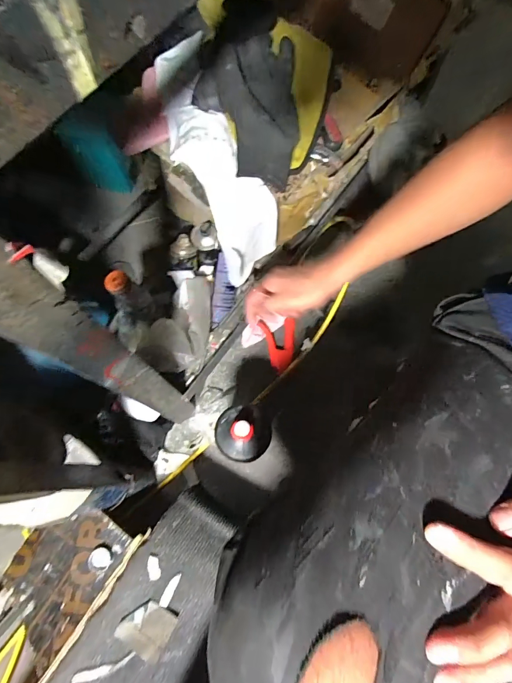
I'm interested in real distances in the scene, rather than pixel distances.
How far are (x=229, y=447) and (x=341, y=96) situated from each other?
1.853ft

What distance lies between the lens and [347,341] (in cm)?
78.8

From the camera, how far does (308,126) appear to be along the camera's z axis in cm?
47.9

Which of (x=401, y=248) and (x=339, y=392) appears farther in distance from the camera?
(x=339, y=392)

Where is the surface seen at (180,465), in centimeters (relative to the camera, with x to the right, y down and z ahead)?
(-15.3, 25.0, 69.6)

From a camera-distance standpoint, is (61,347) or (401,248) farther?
(401,248)

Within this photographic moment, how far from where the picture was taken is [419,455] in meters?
0.253

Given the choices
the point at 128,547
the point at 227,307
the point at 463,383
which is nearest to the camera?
the point at 463,383

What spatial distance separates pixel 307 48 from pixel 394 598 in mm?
596

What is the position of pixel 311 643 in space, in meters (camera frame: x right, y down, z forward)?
(0.028, 0.155, 0.176)

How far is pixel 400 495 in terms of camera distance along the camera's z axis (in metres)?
0.229

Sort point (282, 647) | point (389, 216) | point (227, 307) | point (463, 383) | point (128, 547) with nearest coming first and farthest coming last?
point (282, 647) < point (463, 383) < point (389, 216) < point (128, 547) < point (227, 307)

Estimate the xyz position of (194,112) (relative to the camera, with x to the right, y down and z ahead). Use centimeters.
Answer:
(-8.1, -30.0, 46.5)

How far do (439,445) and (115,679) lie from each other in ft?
1.649

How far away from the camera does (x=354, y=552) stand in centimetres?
20.5

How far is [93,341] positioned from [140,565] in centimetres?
35.2

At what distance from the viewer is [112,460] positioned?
1.940 ft

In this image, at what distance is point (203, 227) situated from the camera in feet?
2.202

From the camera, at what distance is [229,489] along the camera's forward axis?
0.698 m

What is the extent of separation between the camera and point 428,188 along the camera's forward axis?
37.8 cm

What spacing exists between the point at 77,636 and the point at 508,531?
531mm

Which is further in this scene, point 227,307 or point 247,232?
point 227,307

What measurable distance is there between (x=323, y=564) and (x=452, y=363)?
0.233 metres
